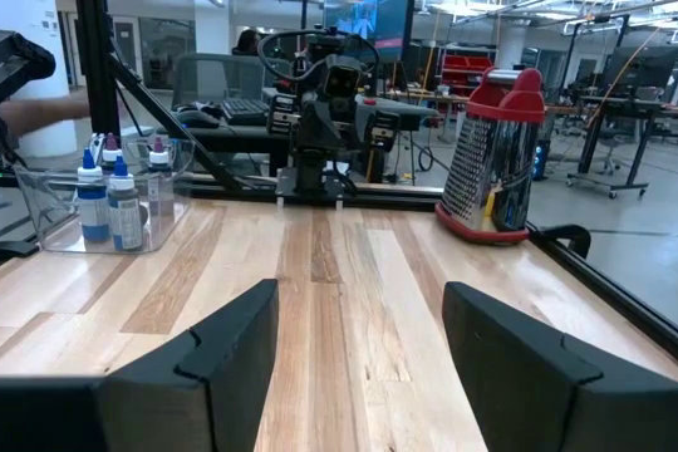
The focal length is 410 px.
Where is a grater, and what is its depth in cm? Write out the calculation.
Position in the image: (494, 163)
Endpoints: (478, 244), (501, 80)
Size in the image = sqrt((501 - 478)^2 + (244 - 80)^2) = 166 px
Real size ≈ 25.4 cm
Depth = focal length * real size / size in the image = 410 * 25.4 / 166 = 62.7 cm
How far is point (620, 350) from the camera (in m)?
0.403
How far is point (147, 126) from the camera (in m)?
0.740
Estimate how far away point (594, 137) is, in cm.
393.7
